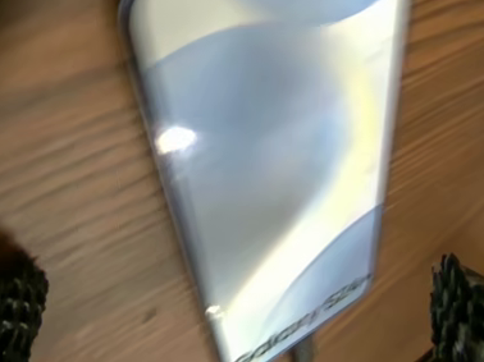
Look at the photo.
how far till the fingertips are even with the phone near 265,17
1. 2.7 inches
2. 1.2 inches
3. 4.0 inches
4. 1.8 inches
2
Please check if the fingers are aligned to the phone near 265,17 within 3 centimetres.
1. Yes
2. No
2
